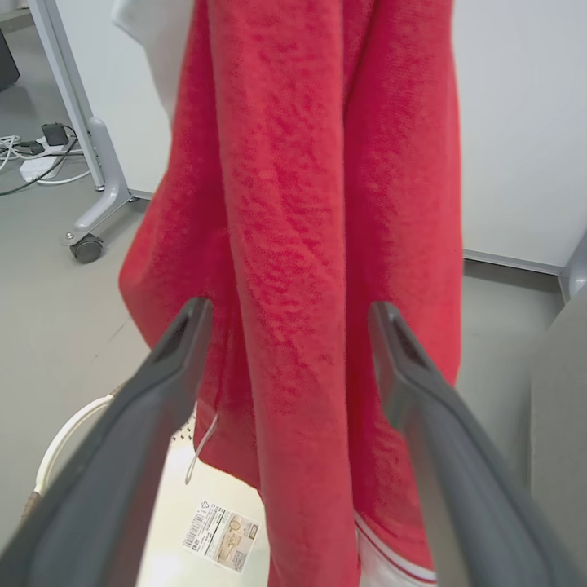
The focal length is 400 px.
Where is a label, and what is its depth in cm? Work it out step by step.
Position in the image: (221, 531)
Edges: (191, 523), (251, 548)
Size in pixels = √((251 − 191)² + (548 − 523)²) = 65 px
Real size ≈ 8.1 cm
Distance from the camera = focal length × real size / size in pixels = 400 × 8.1 / 65 = 49.8 cm
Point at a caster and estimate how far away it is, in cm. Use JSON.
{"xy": [87, 249], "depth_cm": 85.1}
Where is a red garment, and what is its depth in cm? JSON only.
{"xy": [301, 227], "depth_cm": 9.1}
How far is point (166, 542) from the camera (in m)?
0.476
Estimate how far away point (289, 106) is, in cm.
8.4
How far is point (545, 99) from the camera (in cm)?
53.5
